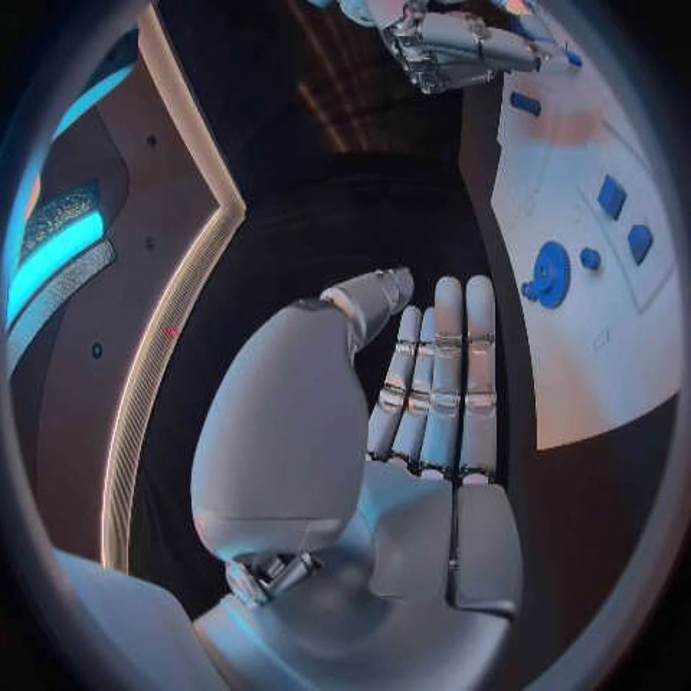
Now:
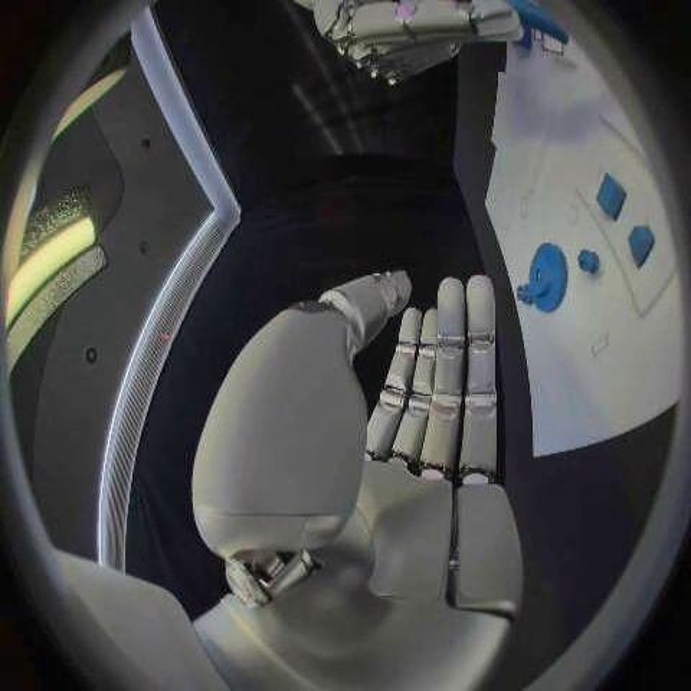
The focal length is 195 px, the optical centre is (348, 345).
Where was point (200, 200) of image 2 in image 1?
[206, 197]
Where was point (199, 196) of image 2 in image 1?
[205, 193]
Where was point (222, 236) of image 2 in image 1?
[228, 233]
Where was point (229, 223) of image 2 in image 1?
[235, 220]
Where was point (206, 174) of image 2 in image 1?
[211, 172]
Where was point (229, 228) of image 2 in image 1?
[235, 224]
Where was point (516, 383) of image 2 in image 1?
[519, 378]
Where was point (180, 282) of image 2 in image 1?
[185, 279]
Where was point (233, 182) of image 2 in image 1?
[238, 179]
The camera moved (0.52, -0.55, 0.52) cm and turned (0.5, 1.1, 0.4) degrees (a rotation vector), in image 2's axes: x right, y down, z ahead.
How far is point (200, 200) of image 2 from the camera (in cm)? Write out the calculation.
Match in image 1: (206, 197)
Lens distortion: too large to triangulate
Depth ≈ 137.4 cm
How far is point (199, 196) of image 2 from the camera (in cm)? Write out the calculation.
Match in image 1: (205, 193)
Lens distortion: too large to triangulate
Depth ≈ 135.5 cm
